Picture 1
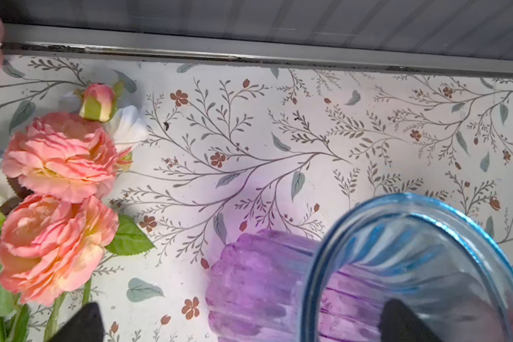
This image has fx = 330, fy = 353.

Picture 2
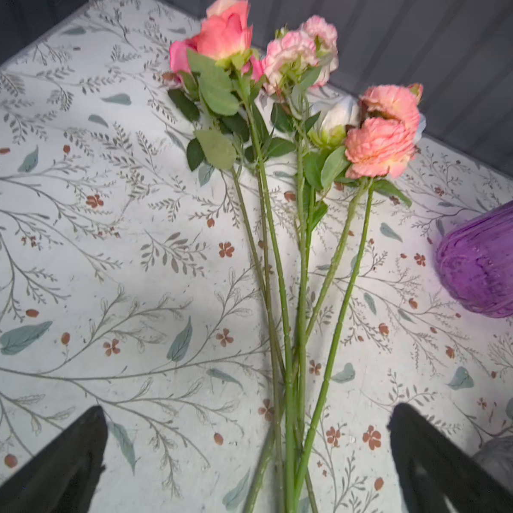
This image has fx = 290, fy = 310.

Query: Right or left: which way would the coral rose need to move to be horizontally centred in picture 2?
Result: Left.
